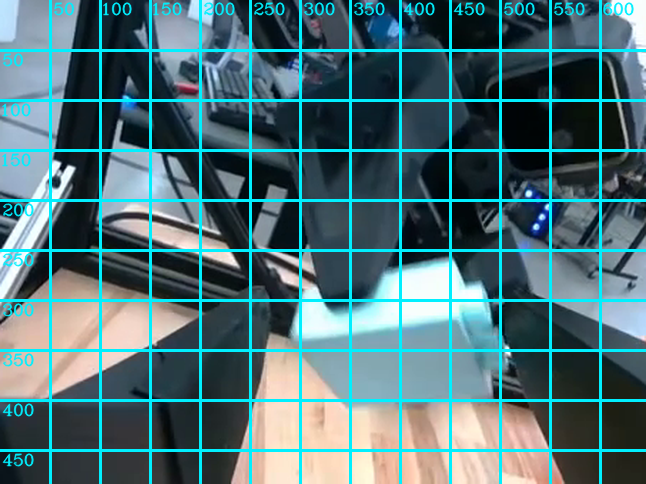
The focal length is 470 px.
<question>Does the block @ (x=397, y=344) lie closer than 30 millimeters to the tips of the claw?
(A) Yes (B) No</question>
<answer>(A)</answer>
